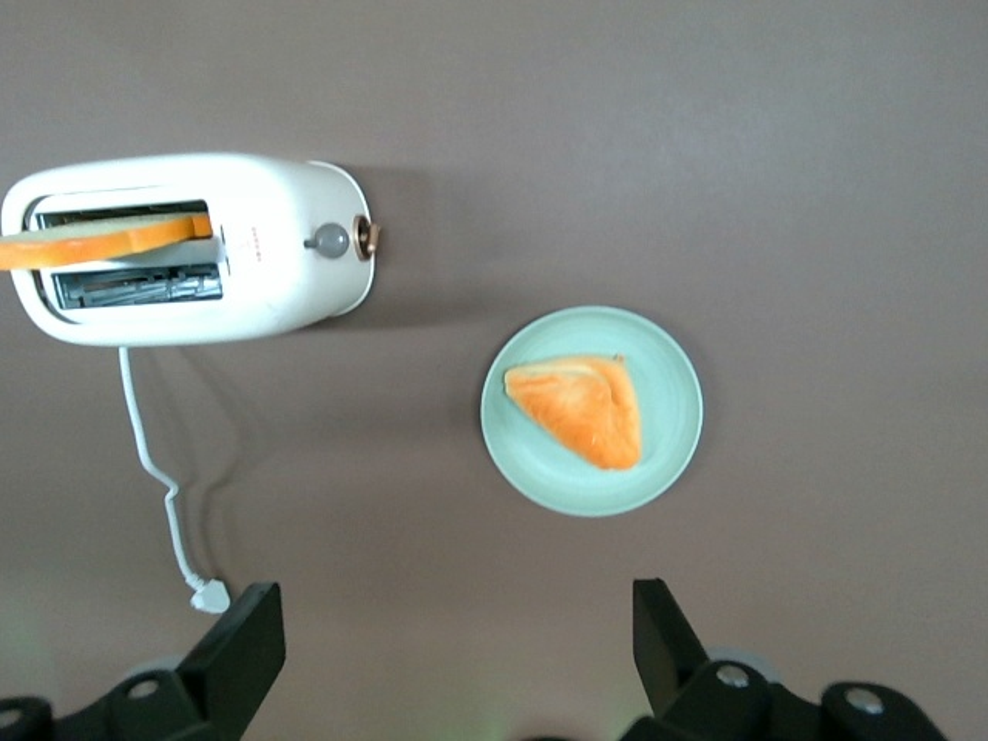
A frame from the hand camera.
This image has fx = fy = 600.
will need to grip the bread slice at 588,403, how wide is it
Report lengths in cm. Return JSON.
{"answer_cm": 10.4}

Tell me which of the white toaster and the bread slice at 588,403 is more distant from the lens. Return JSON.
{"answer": "bread slice"}

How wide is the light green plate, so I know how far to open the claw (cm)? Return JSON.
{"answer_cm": 20.1}

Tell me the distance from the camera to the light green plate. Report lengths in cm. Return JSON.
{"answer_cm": 54.0}

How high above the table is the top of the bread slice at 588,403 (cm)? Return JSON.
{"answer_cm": 4.5}

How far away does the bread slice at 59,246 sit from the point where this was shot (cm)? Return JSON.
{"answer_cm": 33.7}

